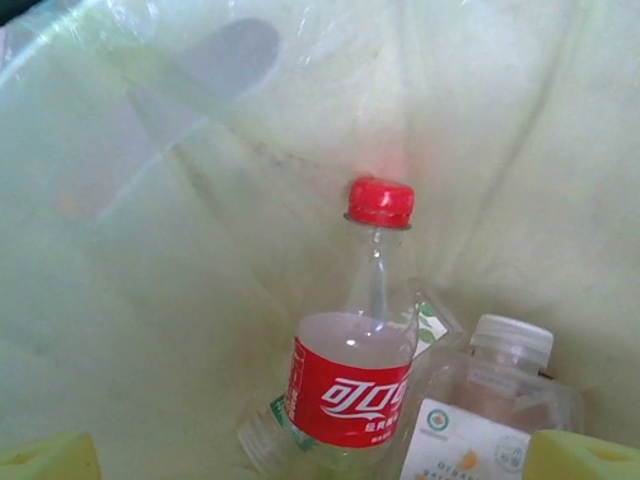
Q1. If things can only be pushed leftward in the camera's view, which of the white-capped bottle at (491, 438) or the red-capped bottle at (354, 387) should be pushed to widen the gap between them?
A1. The red-capped bottle

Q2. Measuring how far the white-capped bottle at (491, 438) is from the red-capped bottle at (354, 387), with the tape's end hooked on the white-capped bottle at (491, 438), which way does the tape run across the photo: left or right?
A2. Left

